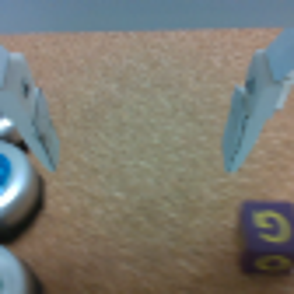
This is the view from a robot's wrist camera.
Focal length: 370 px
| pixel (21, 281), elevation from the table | 2.9 centimeters. |
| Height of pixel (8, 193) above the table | 3.8 centimeters. |
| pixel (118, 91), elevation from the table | 0.0 centimeters. |
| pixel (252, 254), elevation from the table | 2.8 centimeters. |
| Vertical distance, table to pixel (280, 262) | 2.0 centimeters. |
